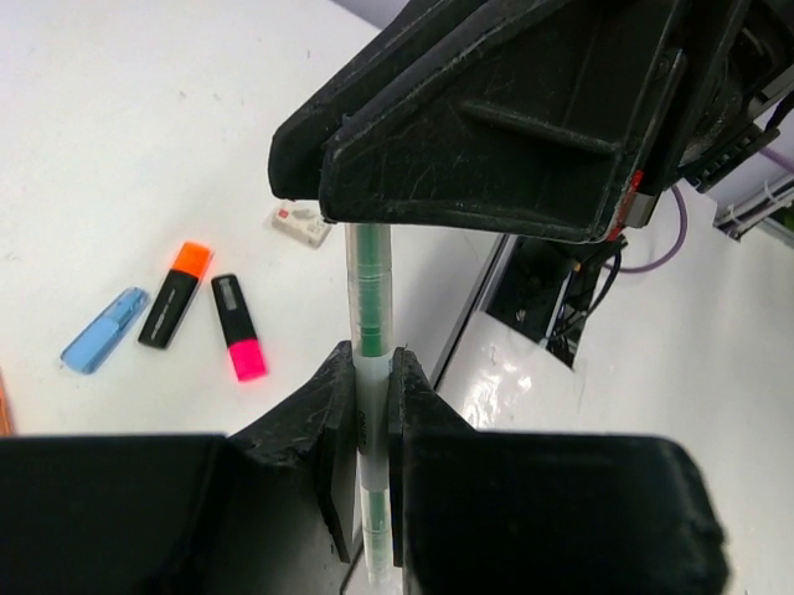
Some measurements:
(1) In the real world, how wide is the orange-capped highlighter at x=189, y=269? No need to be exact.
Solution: 28 mm
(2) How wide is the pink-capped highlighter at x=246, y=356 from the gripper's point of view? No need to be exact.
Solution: 26 mm
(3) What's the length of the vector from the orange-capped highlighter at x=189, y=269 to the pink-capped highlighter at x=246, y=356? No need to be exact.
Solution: 101 mm
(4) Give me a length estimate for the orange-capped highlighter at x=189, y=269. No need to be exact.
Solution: 104 mm
